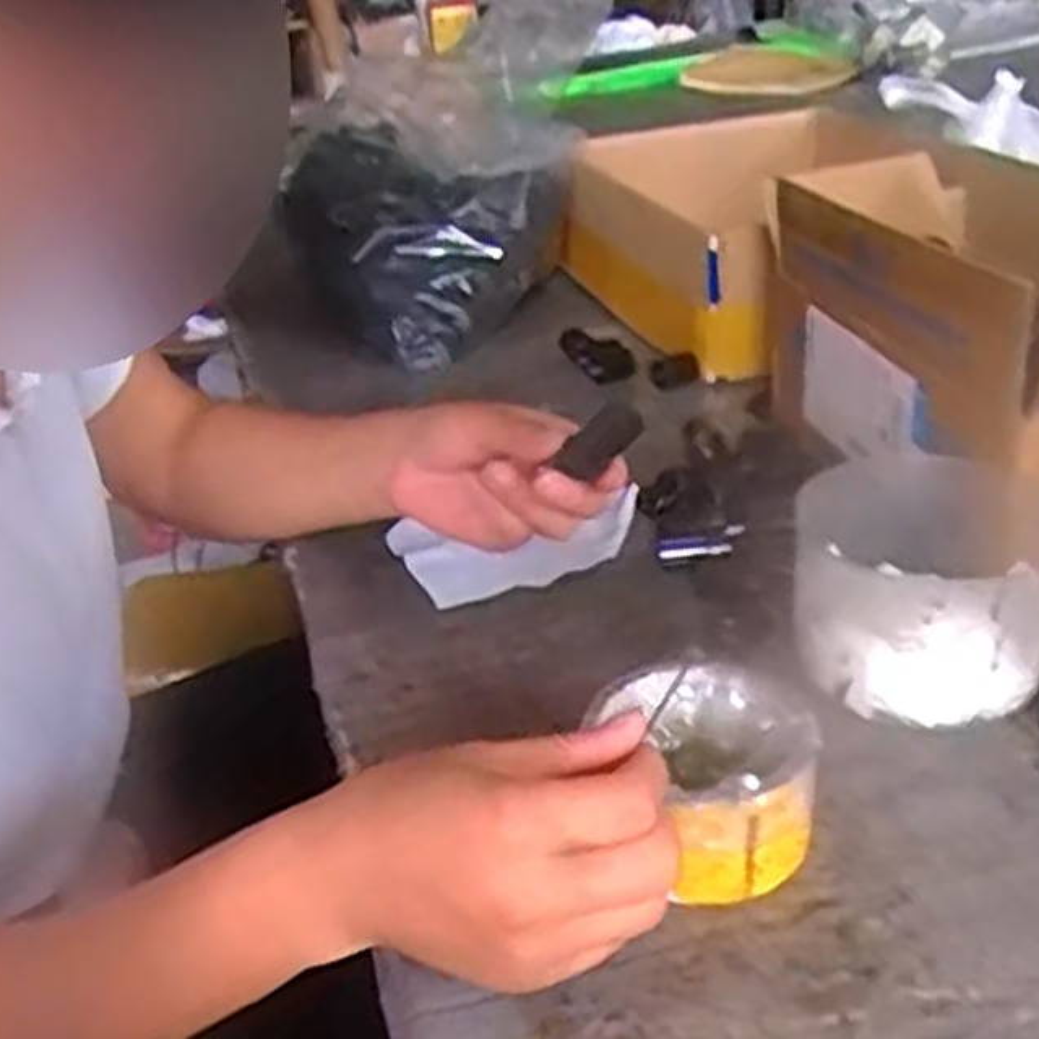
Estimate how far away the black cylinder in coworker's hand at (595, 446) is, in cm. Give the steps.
Endpoints: (632, 407), (566, 476)
Physical size ≈ 4.4 cm
Apparent size = √((632 - 566)² + (476 - 407)²) = 95 px
Focal length ≈ 1230 px
Depth = focal length · physical size / apparent size = 1230 · 4.4 / 95 = 57.0 cm
